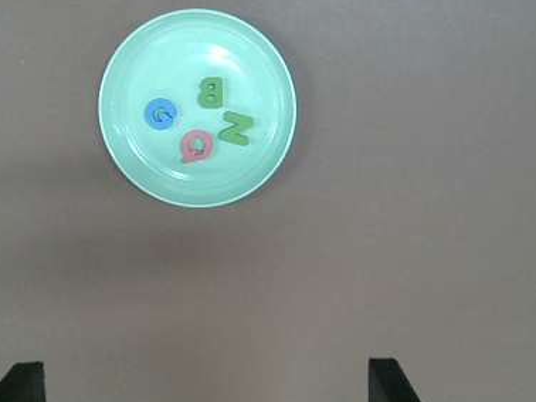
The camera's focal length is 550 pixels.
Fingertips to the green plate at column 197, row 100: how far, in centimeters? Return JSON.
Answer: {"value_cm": 42.8}
